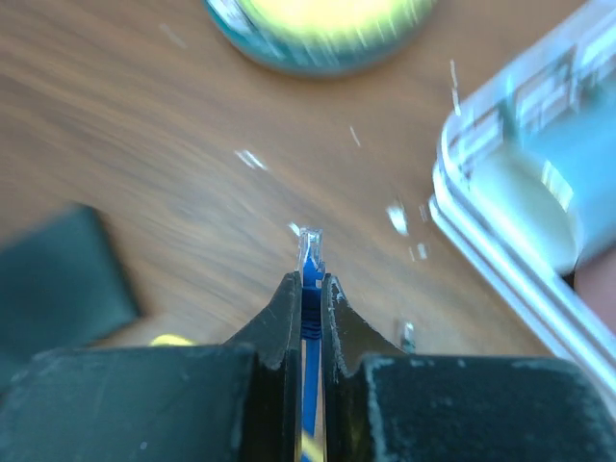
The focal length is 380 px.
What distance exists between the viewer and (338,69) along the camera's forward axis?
0.295m

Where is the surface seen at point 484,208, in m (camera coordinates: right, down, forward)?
(0.105, -0.018, 0.235)

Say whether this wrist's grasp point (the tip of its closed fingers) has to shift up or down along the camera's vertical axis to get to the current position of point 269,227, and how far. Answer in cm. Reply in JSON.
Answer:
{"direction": "up", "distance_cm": 2.5}

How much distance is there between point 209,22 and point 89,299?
261 mm

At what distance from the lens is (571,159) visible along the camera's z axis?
0.193 m

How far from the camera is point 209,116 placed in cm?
32.4

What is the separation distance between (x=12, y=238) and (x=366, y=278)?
0.969 feet

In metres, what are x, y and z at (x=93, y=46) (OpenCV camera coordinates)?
(-0.205, -0.176, 0.346)

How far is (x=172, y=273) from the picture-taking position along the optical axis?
0.299m

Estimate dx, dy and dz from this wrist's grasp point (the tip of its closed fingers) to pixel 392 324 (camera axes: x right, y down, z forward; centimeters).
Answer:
(5.8, 4.7, 13.1)

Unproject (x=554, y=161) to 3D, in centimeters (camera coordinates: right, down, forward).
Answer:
(12.4, -3.9, 19.4)

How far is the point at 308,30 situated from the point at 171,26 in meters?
0.137

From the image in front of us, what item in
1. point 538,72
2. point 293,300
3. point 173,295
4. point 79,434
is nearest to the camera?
point 79,434

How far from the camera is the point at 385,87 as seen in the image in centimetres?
31.8

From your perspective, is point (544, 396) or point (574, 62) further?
point (574, 62)

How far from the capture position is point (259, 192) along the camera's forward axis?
1.009ft

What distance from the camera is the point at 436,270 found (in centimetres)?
28.6

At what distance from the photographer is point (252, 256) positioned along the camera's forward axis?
29.7cm

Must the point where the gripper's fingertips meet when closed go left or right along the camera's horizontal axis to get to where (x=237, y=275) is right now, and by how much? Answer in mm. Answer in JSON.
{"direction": "left", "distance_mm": 60}

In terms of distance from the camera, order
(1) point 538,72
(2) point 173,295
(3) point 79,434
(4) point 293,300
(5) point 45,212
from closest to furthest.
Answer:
(3) point 79,434 < (4) point 293,300 < (1) point 538,72 < (2) point 173,295 < (5) point 45,212

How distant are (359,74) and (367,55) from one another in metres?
0.030

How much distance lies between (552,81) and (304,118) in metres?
0.178

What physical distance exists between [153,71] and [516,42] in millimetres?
318

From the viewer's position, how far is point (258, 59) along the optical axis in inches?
12.13

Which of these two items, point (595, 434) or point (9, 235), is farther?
point (9, 235)

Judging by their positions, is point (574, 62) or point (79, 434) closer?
point (79, 434)

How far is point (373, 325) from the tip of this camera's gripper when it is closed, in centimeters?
14.7
